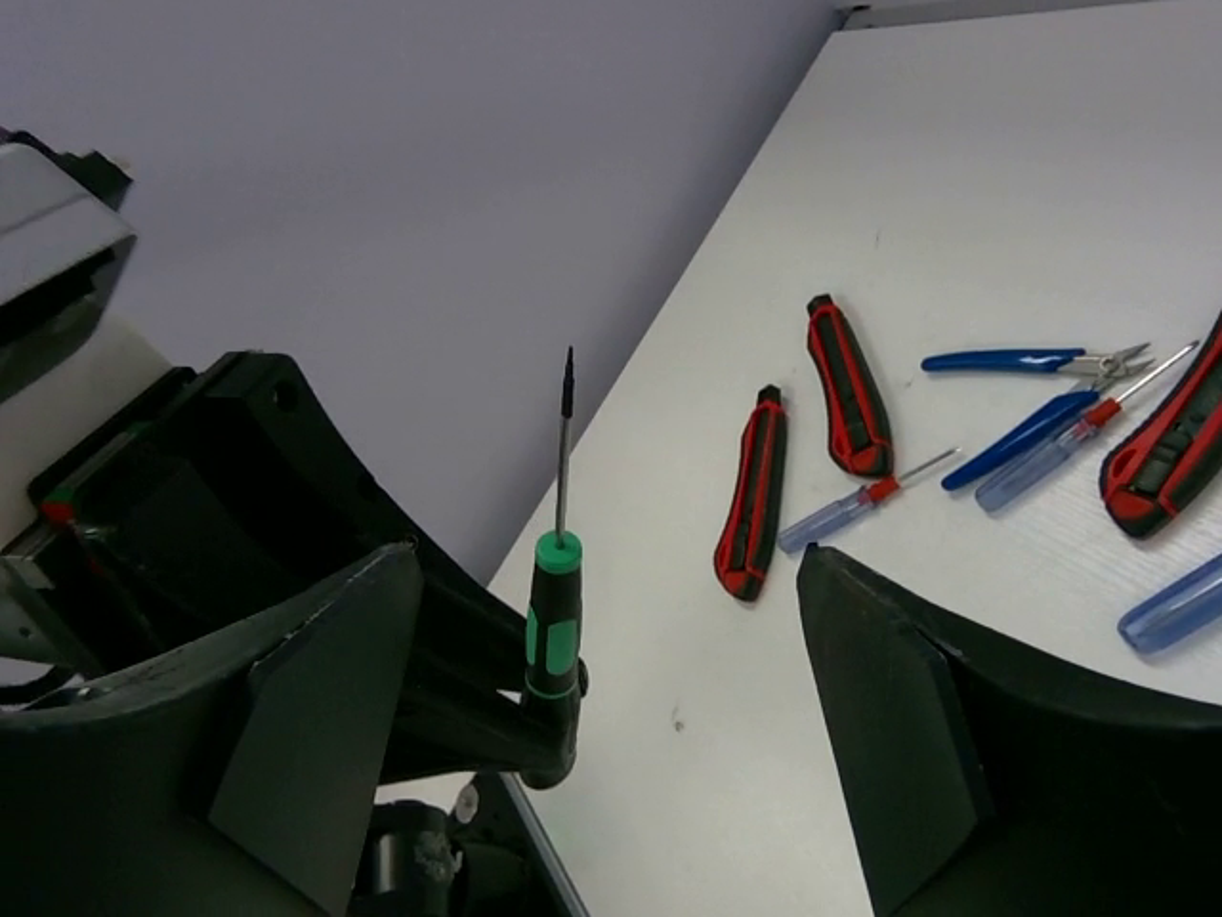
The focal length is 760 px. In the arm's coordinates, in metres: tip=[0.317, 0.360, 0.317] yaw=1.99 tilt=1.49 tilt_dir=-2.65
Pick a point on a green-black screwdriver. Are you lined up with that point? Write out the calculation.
Green-black screwdriver: pixel (554, 621)
Going straight down, the gripper lands at: (1095, 787)
Gap right in the image ≈ -0.024 m
Gap up in the image ≈ -0.003 m
Image right, in the arm's axes = (cos(yaw), sin(yaw)) = (cos(1.99), sin(1.99)) = (-0.407, 0.913)
Image up, in the arm's axes = (-sin(yaw), cos(yaw)) = (-0.913, -0.407)
Move = gap right × image right + gap up × image up = -0.024 × (-0.407, 0.913) + (-0.003) × (-0.913, -0.407) = (0.013, -0.021) m
Goal = tip + move = (0.317, 0.360) + (0.013, -0.021) = (0.330, 0.339) m
Length of the move = √(0.013² + (-0.021)²) = 0.025 m
Lined up (within 0.02 m)? 0.025 ≥ 0.02, so no
